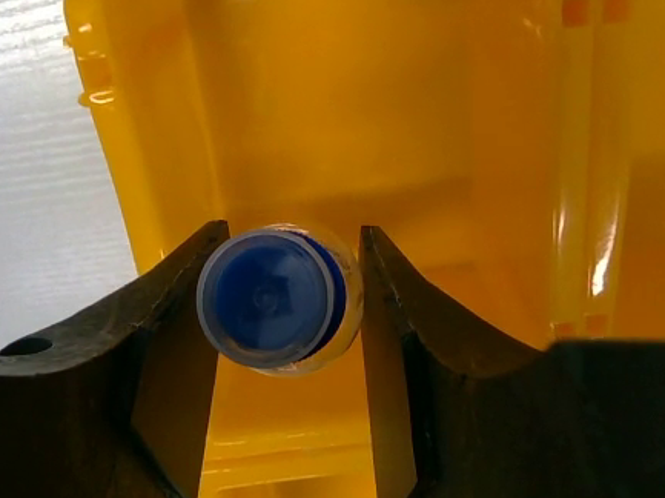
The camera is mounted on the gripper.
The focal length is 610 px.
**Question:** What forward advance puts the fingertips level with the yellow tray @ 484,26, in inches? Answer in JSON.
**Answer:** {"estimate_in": 3.2}

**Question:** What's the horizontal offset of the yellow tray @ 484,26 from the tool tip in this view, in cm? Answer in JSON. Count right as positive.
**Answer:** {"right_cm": 6.1}

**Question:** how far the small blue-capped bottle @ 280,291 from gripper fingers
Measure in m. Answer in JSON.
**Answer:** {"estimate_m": 0.030}

